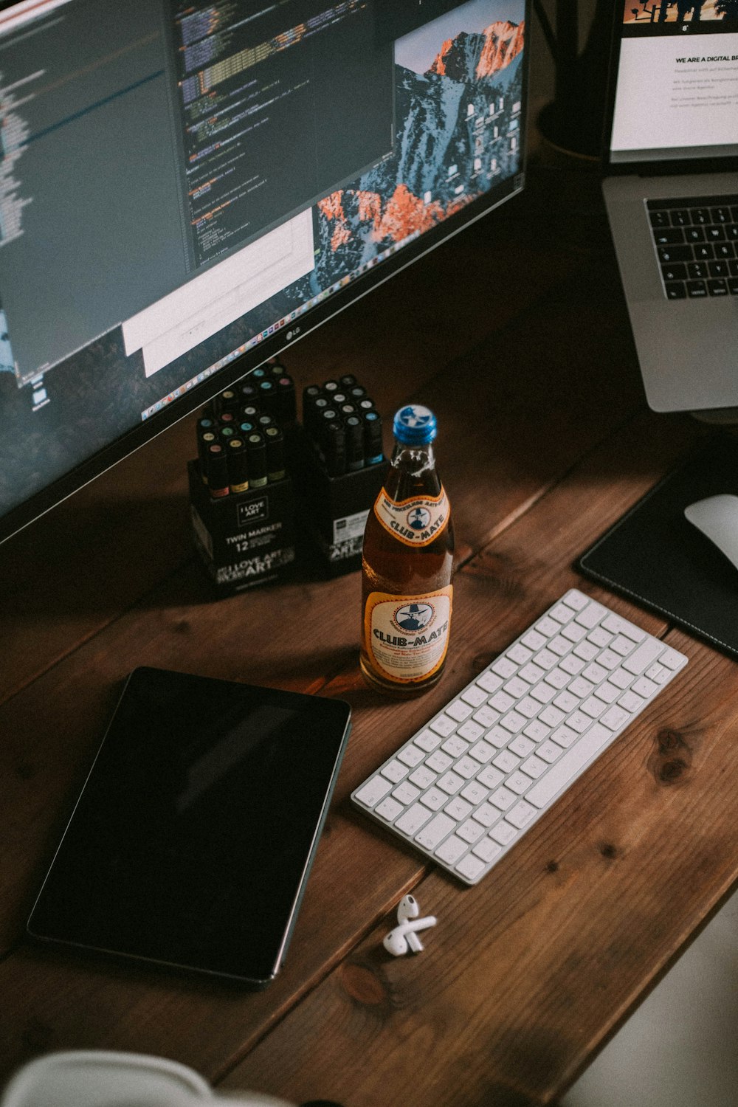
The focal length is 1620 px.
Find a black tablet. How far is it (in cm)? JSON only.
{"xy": [196, 825], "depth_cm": 114.3}
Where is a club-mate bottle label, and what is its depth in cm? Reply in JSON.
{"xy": [408, 633], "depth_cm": 118.7}
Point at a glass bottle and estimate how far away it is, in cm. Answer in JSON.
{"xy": [408, 566], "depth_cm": 119.4}
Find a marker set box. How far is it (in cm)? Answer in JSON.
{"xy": [245, 483], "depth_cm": 124.1}
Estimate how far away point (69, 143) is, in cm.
104.2
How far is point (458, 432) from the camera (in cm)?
145.0
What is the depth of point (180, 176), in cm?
111.7
